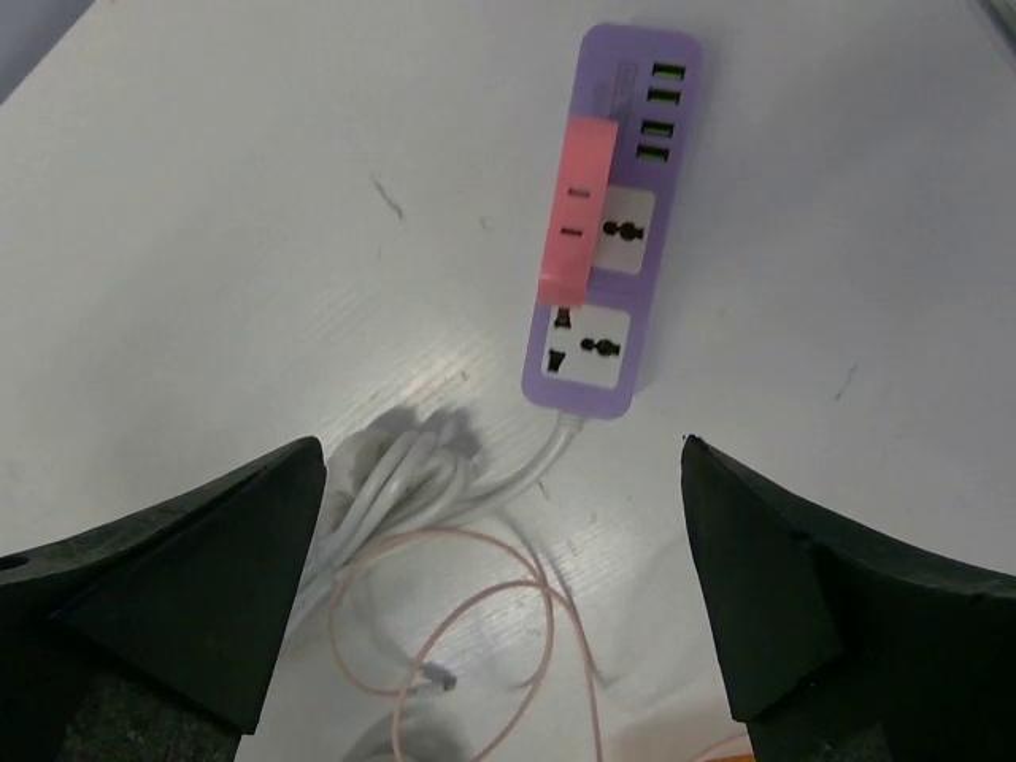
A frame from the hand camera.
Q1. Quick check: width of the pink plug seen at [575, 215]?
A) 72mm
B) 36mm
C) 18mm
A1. C

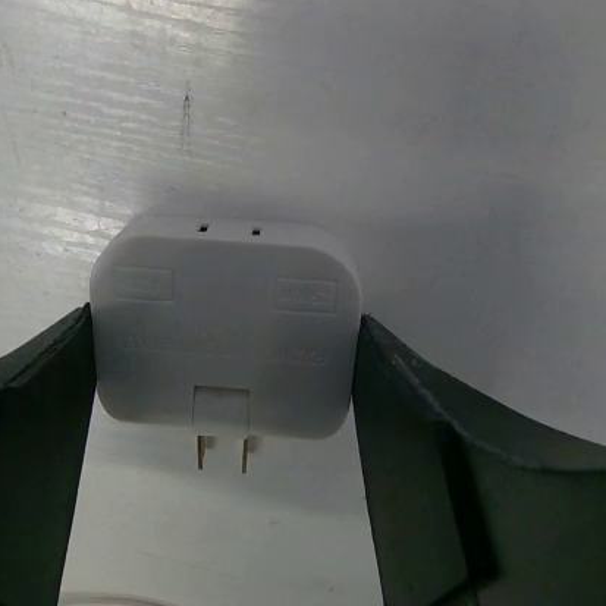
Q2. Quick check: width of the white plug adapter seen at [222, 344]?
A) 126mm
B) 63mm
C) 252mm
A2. B

